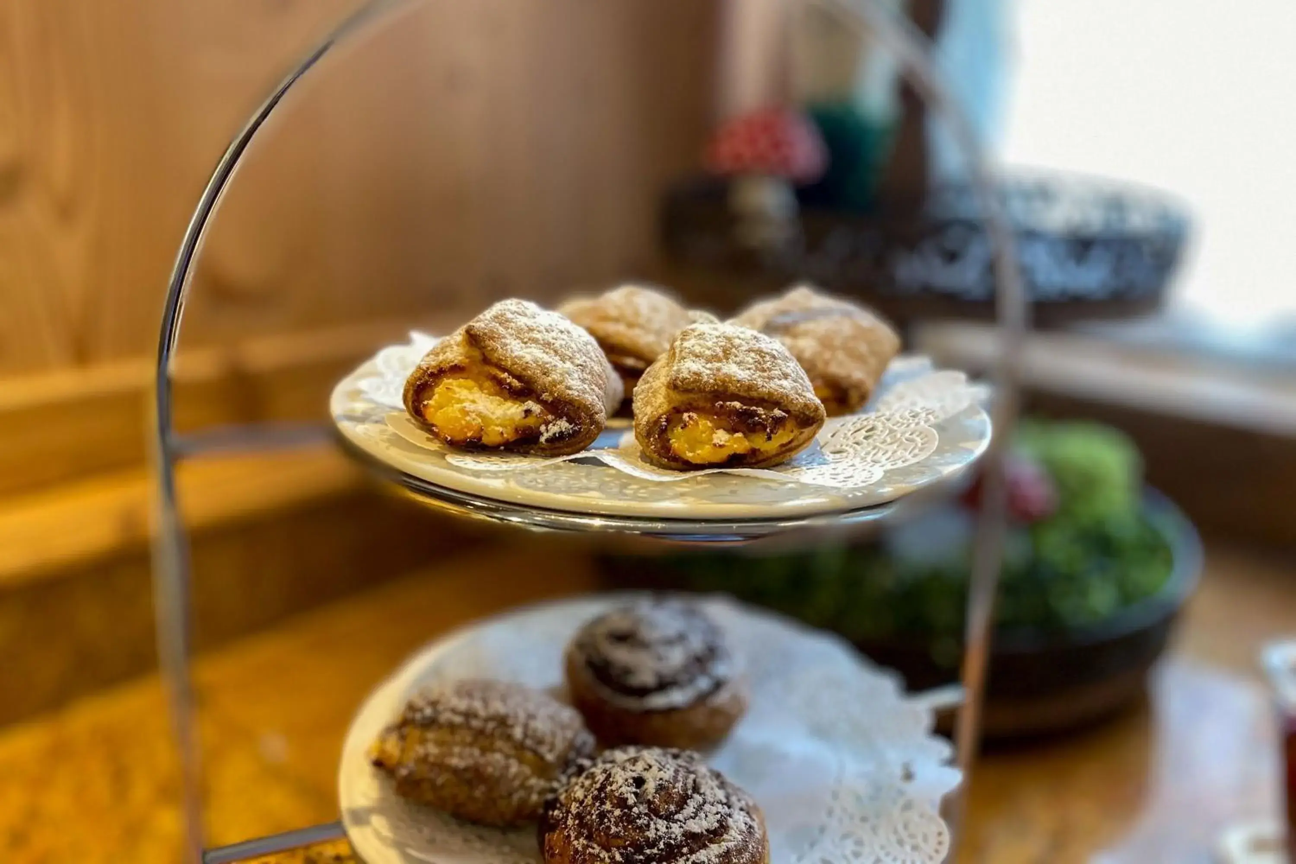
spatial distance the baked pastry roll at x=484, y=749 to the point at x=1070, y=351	706 millimeters.
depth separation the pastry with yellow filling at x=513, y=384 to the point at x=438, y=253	451 millimeters.
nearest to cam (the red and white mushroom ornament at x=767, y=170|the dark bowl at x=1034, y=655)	The dark bowl.
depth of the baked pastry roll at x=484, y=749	470 millimeters.
